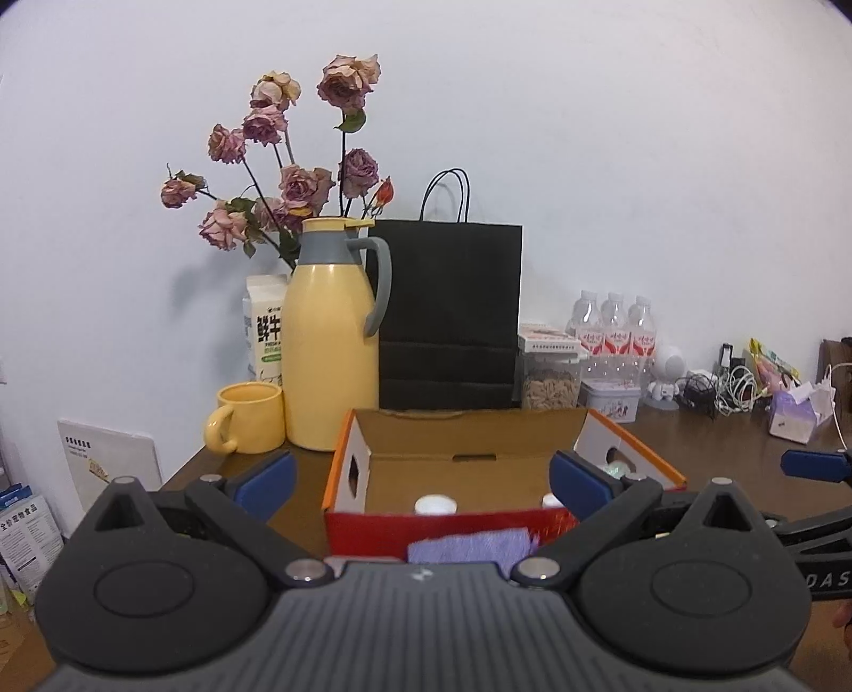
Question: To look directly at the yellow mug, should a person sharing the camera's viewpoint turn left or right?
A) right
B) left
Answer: B) left

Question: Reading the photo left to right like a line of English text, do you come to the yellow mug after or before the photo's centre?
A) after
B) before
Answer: B) before

